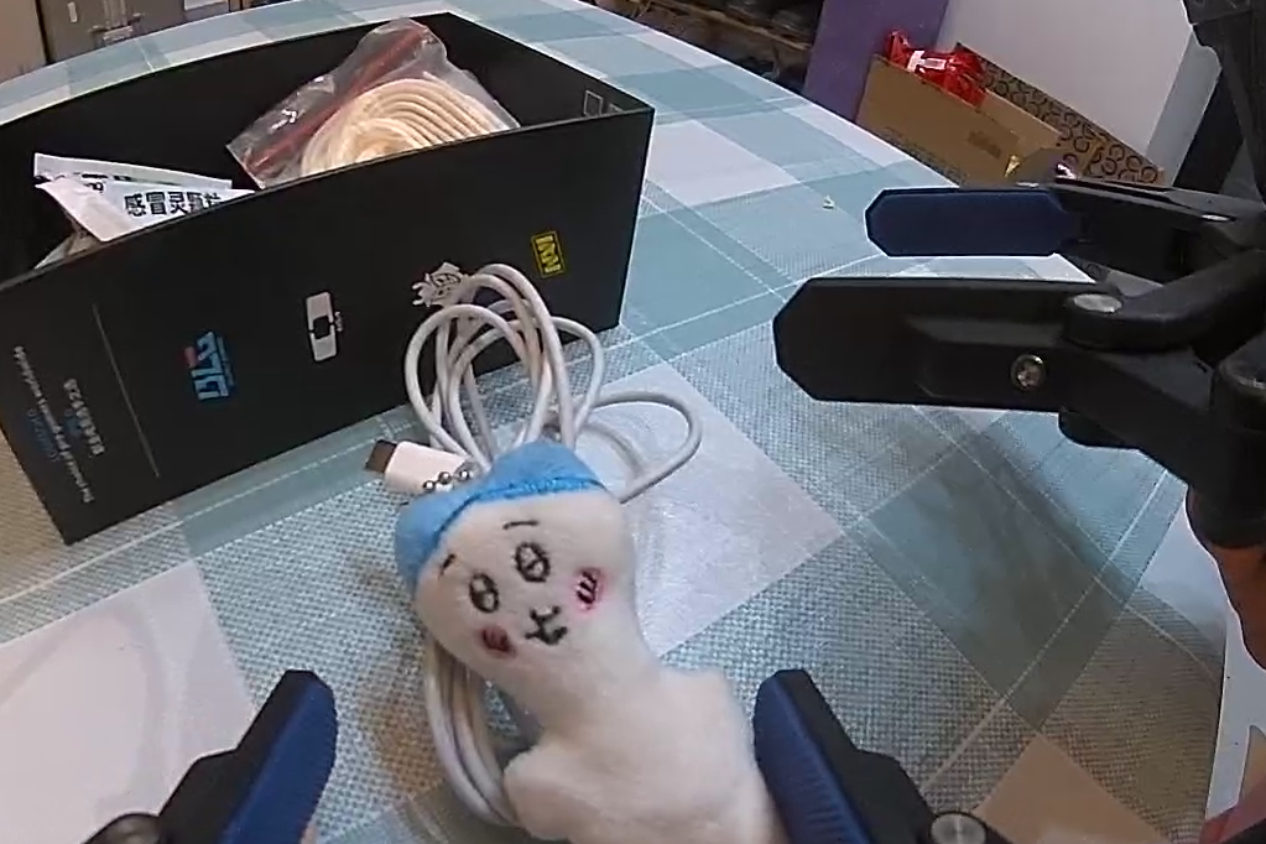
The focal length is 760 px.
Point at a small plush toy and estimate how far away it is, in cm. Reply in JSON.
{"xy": [639, 769], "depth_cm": 10.2}
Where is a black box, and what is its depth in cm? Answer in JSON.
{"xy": [206, 343], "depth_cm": 15.4}
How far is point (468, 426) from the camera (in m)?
0.176
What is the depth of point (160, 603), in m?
0.158
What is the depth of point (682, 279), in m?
0.260
